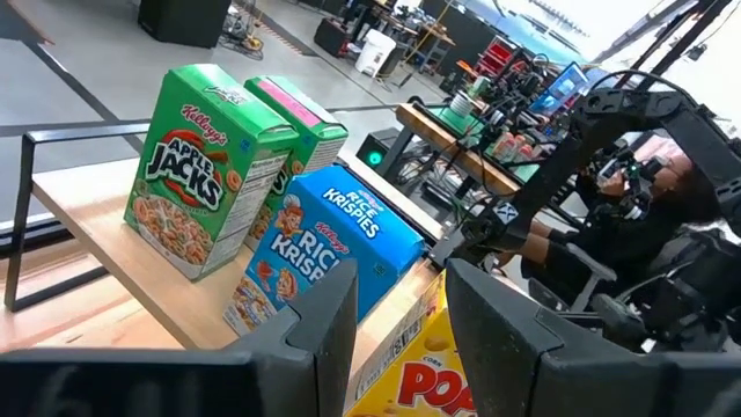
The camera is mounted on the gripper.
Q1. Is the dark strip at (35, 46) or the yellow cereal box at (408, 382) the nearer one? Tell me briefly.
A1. It looks like the yellow cereal box is nearer.

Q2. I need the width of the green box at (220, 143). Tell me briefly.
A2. 8.2 cm

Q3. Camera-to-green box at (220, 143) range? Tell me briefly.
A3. Close to 21.7 cm.

